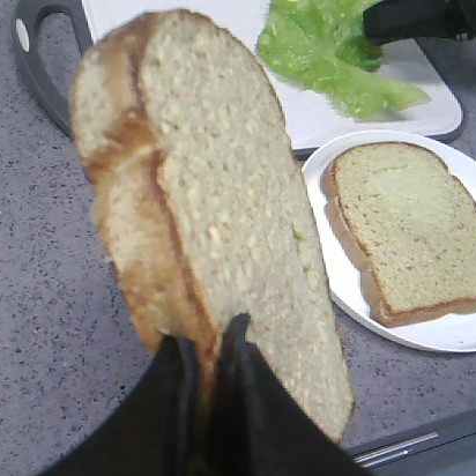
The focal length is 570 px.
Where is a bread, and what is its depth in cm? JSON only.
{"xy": [425, 251], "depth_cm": 37.8}
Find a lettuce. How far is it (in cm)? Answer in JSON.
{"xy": [312, 41], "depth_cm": 48.7}
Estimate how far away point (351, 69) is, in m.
0.468
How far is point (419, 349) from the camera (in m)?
0.359
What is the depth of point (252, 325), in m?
0.135
